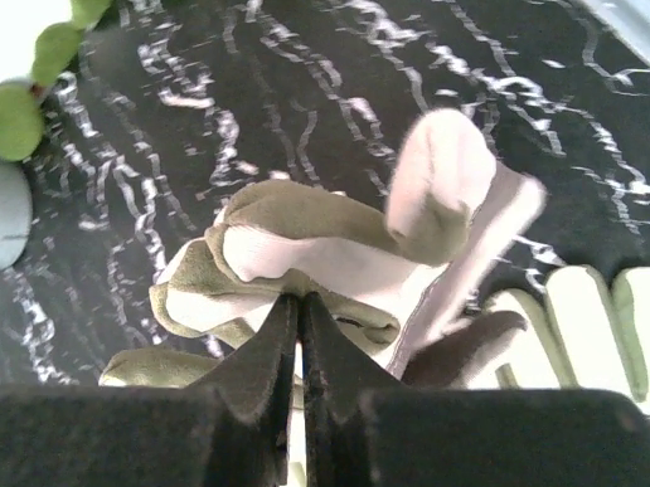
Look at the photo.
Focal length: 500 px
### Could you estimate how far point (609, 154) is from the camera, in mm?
About 311 millimeters from the camera.

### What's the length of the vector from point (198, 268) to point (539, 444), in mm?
My estimate is 114 millimeters.

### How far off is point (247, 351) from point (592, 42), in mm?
Around 321 millimeters, point to point.

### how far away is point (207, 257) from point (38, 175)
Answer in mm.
That's roughly 515 millimeters.

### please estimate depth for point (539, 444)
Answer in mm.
Point (539, 444) sits about 31 millimeters away.

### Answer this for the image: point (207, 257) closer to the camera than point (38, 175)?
Yes

